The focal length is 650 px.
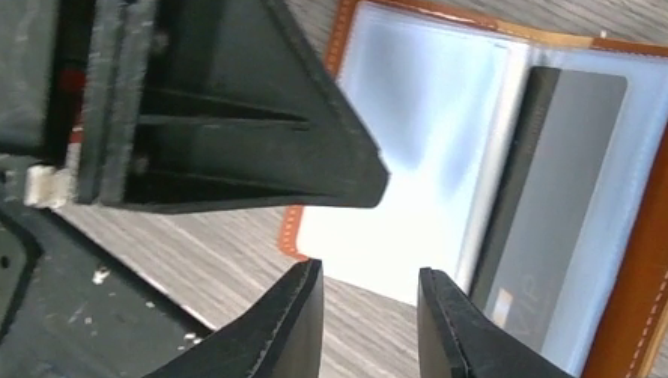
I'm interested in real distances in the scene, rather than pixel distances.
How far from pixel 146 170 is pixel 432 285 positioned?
78 millimetres

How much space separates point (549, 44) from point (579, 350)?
98mm

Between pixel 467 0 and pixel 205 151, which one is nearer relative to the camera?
pixel 205 151

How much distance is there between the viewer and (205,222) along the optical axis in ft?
0.896

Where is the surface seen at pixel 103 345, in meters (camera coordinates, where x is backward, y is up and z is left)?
(-0.301, -0.071, 0.105)

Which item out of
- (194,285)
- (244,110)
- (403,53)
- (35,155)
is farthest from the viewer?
(194,285)

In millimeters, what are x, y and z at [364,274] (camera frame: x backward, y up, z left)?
(-234, -31, -11)

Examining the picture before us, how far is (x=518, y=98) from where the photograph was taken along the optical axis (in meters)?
0.206

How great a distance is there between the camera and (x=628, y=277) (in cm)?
19.5

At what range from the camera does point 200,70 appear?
155 millimetres

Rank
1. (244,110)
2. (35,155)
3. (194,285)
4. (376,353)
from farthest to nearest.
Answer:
(194,285), (376,353), (244,110), (35,155)

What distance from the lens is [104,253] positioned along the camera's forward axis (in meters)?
0.301

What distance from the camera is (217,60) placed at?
0.511 feet

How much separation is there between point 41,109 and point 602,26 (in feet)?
0.539

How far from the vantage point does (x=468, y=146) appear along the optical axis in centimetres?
21.4

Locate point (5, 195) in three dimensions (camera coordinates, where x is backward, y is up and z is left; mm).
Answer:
(-317, -3, 155)

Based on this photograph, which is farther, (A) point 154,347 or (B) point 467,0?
(A) point 154,347

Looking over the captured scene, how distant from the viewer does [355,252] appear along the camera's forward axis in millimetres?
234

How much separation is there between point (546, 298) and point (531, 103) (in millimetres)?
62

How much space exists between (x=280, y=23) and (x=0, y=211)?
0.735ft

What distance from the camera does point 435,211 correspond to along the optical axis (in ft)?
0.724

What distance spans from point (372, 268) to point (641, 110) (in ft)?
0.339
